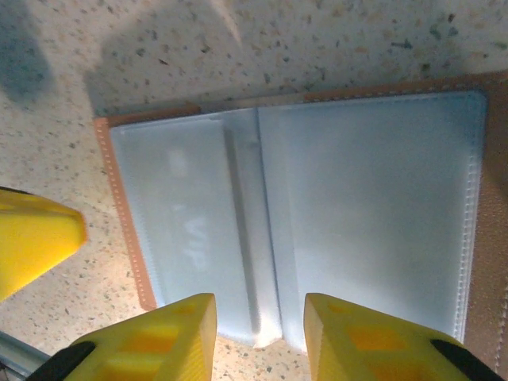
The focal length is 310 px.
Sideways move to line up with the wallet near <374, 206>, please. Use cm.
For the wallet near <374, 206>: 3.9 centimetres right.
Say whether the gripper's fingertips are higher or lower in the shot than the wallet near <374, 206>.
In the shot, the gripper's fingertips appear lower than the wallet near <374, 206>.
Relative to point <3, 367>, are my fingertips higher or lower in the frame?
The fingertips are higher in the frame.
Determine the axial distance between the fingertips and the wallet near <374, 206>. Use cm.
Approx. 2.4 centimetres.
